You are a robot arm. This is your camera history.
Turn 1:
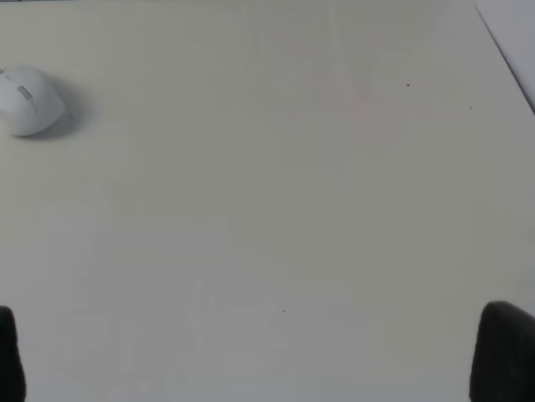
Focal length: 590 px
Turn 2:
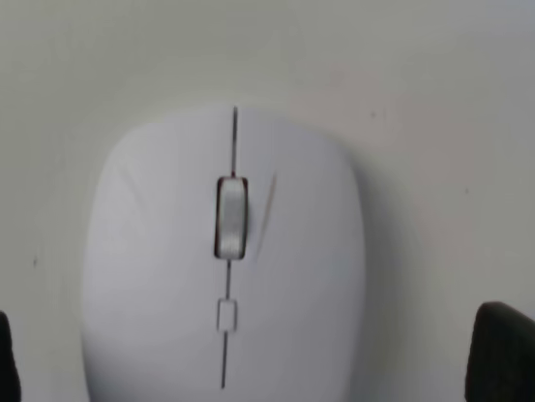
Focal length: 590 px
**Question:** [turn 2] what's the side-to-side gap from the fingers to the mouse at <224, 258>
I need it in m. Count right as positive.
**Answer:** -0.003

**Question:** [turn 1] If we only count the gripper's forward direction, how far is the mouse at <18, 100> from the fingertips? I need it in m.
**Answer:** 0.380

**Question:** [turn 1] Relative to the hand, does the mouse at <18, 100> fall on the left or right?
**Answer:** left

